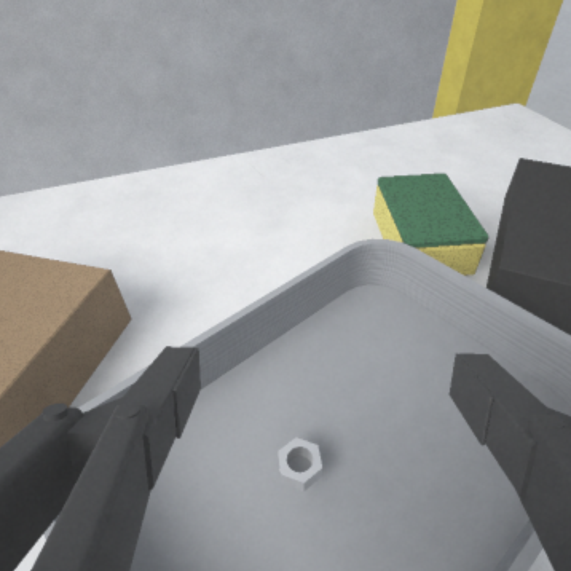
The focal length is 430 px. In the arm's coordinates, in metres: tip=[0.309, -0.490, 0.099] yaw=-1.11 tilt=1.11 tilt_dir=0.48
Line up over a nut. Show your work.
Nut: pixel (305, 452)
Spot straight below the gripper: (318, 495)
Error right in the picture ≈ -0.005 m
Error up in the picture ≈ 0.018 m
Picture right, in the arm's axes = (cos(yaw), sin(yaw)) = (cos(-1.11), sin(-1.11)) = (0.445, -0.896)
Picture up, in the arm's axes = (-sin(yaw), cos(yaw)) = (0.896, 0.445)
Move = error right * picture right + error up * picture up = -0.005 * (0.445, -0.896) + 0.018 * (0.896, 0.445) = (0.014, 0.012) m
New position = tip + move = (0.309, -0.490) + (0.014, 0.012) = (0.323, -0.478) m
Length of the move = sqrt(0.014^2 + 0.012^2) = 0.018 m
Lined up before moving (within 0.02 m)? 0.018 < 0.02, so yes
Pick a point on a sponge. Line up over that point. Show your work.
Sponge: pixel (429, 219)
Spot straight below the gripper: (318, 495)
Error right in the picture ≈ 0.080 m
Error up in the picture ≈ 0.176 m
Picture right, in the arm's axes = (cos(yaw), sin(yaw)) = (cos(-1.11), sin(-1.11)) = (0.445, -0.896)
Picture up, in the arm's axes = (-sin(yaw), cos(yaw)) = (0.896, 0.445)
Move = error right * picture right + error up * picture up = 0.080 * (0.445, -0.896) + 0.176 * (0.896, 0.445) = (0.193, 0.007) m
New position = tip + move = (0.309, -0.490) + (0.193, 0.007) = (0.502, -0.483) m
Length of the move = sqrt(0.193^2 + 0.007^2) = 0.193 m
Lined up before moving (within 0.02 m)? 0.193 >= 0.02, so no
